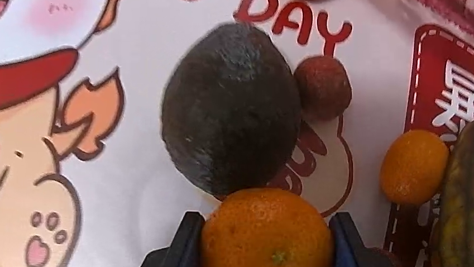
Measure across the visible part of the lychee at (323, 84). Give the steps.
Real size: about 3.2 cm
Endpoints: (316, 55), (332, 119)
Apparent size = sqrt((332 - 316)^2 + (119 - 55)^2) = 66 px
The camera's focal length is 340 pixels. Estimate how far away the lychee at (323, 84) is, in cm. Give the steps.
Depth = focal length * real size / apparent size = 340 * 3.2 / 66 = 16.5 cm
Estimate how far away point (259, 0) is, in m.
0.196
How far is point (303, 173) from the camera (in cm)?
17.1
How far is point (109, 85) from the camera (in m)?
0.163
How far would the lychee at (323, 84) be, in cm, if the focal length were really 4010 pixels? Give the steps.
Depth = focal length * real size / apparent size = 4010 * 3.2 / 66 = 194.4 cm
